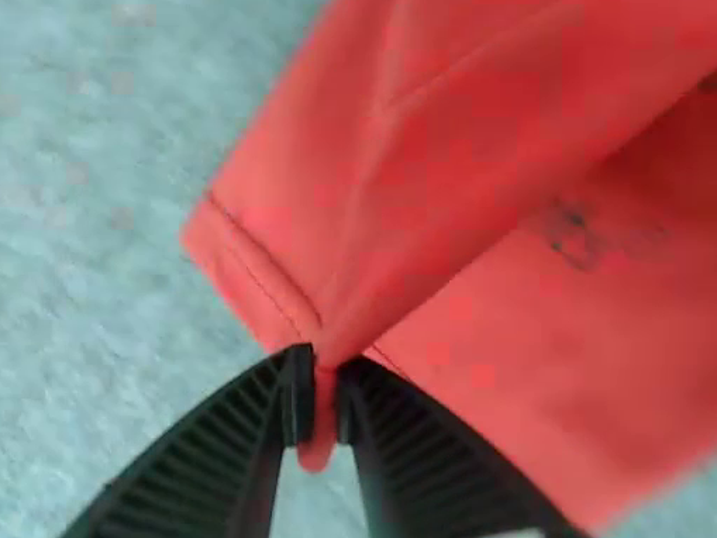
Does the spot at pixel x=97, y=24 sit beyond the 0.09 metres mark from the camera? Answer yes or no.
Yes
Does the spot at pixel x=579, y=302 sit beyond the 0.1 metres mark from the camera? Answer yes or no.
Yes
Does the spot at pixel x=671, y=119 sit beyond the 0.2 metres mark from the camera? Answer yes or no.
No
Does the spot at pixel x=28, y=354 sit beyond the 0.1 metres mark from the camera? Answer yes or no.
Yes
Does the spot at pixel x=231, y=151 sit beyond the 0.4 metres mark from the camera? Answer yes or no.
No
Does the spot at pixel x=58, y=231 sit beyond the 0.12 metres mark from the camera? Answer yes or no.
Yes
